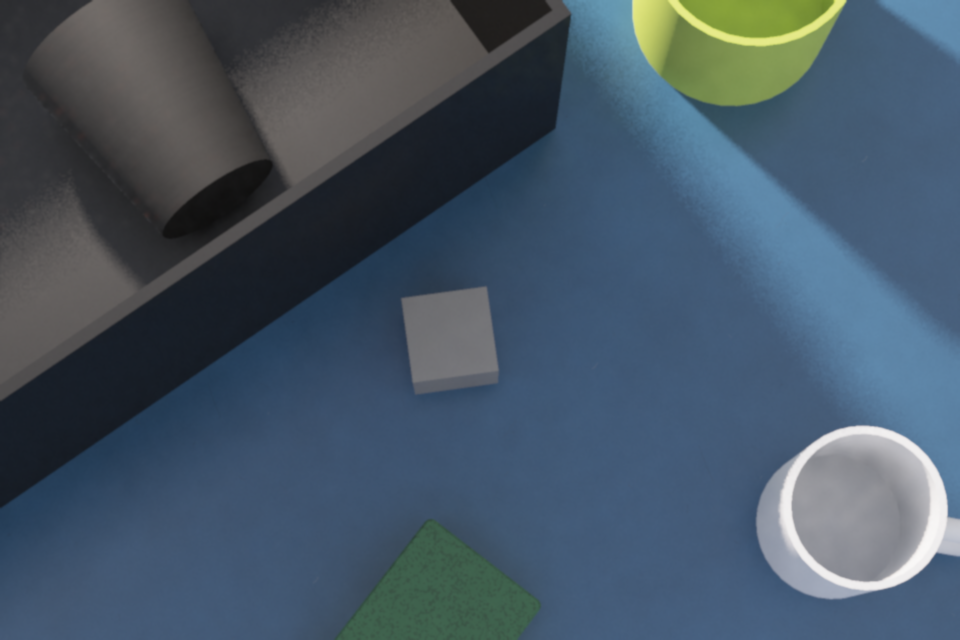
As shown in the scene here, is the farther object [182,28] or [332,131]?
[332,131]

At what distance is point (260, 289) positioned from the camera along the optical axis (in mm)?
896

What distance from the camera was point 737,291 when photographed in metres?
0.970

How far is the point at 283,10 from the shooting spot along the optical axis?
38.99 inches

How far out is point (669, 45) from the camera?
0.941m

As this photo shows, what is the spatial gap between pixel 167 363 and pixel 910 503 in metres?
0.327

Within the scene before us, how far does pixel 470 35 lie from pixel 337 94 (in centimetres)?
6.8

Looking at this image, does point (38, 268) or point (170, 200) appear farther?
point (38, 268)

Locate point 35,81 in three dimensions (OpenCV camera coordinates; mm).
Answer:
(-194, -104, 923)

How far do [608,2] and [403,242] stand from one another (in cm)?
15.0

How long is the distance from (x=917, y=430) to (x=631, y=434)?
5.10 inches

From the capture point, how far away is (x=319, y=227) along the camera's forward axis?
0.865 metres

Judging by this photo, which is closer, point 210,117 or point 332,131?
point 210,117

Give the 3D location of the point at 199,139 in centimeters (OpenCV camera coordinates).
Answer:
(-12.0, -7.7, 90.5)

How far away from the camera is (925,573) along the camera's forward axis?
3.112ft

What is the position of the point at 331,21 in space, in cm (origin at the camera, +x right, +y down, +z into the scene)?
(-6.9, -13.9, 98.9)

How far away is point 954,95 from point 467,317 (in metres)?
0.255

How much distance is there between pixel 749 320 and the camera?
96.8 centimetres

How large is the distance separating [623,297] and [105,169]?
24.0 centimetres

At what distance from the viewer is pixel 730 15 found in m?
0.989

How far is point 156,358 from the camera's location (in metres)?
0.887
